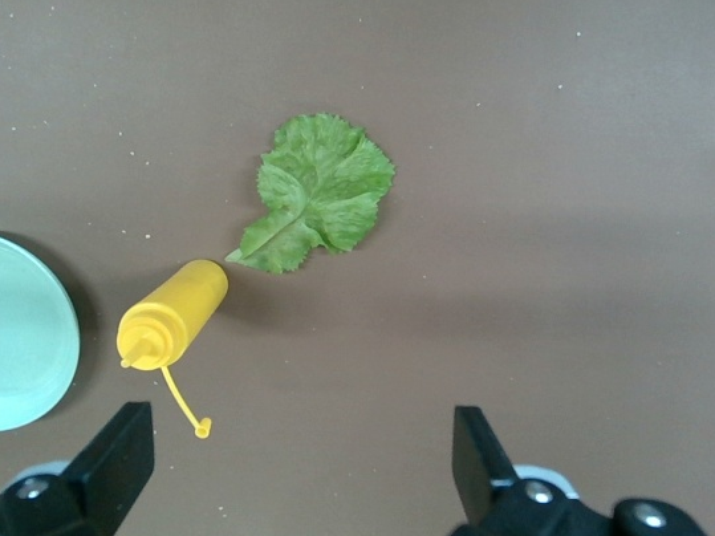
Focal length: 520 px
According to the camera on the gripper, do we move up or down to point at the green lettuce leaf? up
What's the horizontal offset of the yellow squeeze bottle from the tool tip in this view? 10.6 centimeters left
